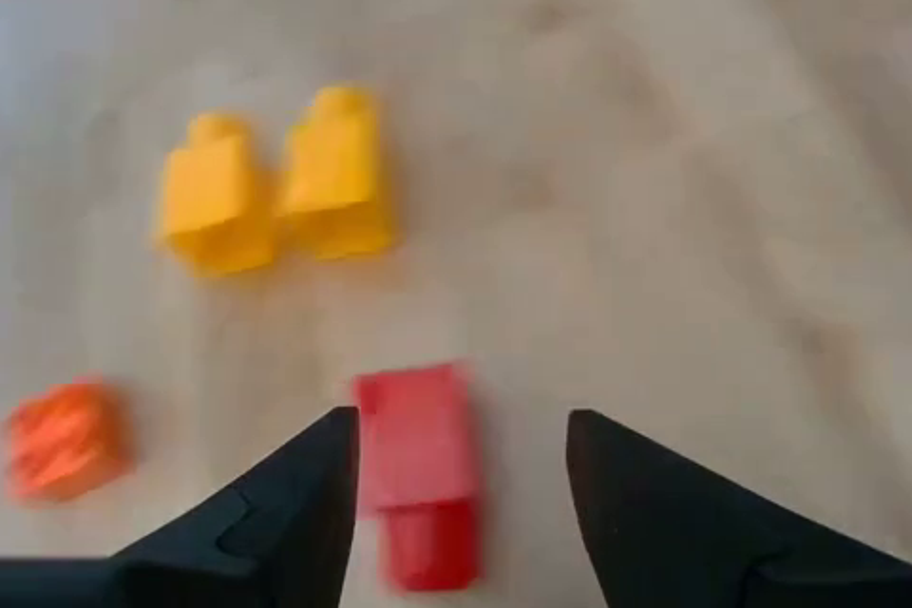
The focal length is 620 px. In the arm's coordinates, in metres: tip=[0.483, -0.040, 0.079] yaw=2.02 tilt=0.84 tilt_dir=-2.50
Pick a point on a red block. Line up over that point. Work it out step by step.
Red block: at (420, 470)
Going straight down, the gripper lands at: (504, 524)
Offset right in the picture ≈ -0.019 m
Offset up in the picture ≈ 0.009 m
Picture right, in the arm's axes = (cos(yaw), sin(yaw)) = (cos(2.02), sin(2.02)) = (-0.434, 0.901)
Picture up, in the arm's axes = (-sin(yaw), cos(yaw)) = (-0.901, -0.434)
Move = offset right × picture right + offset up × picture up = -0.019 × (-0.434, 0.901) + 0.009 × (-0.901, -0.434) = (0.000, -0.021) m
New position = tip + move = (0.483, -0.040) + (0.000, -0.021) = (0.483, -0.061) m
Distance to move = √(0.000² + (-0.021)²) = 0.021 m
Lined up already (within 0.02 m)? 0.021 ≥ 0.02, so no
